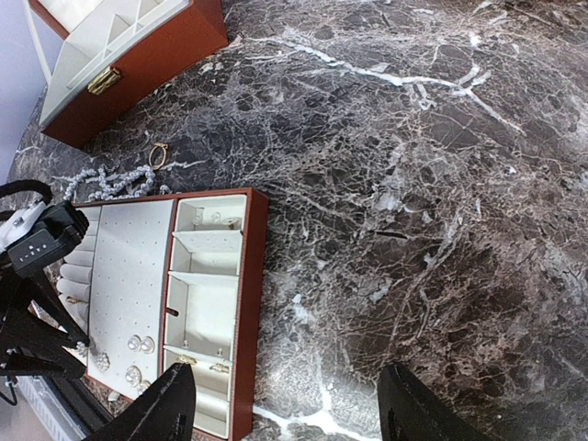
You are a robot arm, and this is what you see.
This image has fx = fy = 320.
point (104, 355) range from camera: 203 mm
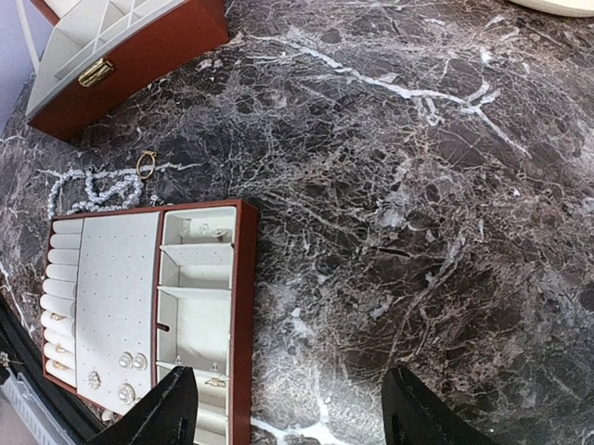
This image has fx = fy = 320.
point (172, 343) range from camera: 189 mm
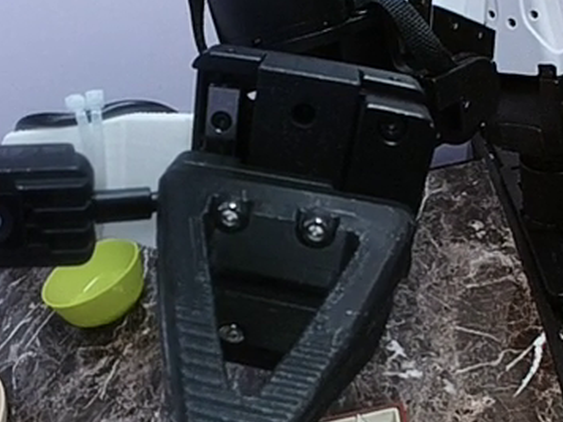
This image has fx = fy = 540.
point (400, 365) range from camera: 371 mm
